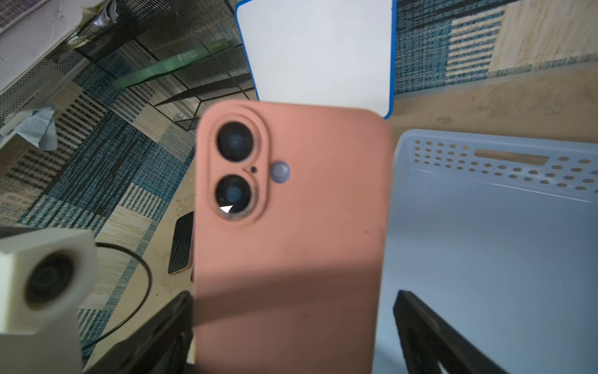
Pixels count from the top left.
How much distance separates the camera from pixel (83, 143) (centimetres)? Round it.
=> Approx. 56 cm.
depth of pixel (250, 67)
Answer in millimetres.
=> Approx. 461 mm.
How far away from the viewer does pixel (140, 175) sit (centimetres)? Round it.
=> Approx. 67 cm.
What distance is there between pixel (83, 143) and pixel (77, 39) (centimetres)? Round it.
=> Approx. 32 cm.
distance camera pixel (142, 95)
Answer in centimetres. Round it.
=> Approx. 67 cm.
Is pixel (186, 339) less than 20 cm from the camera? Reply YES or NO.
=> YES.
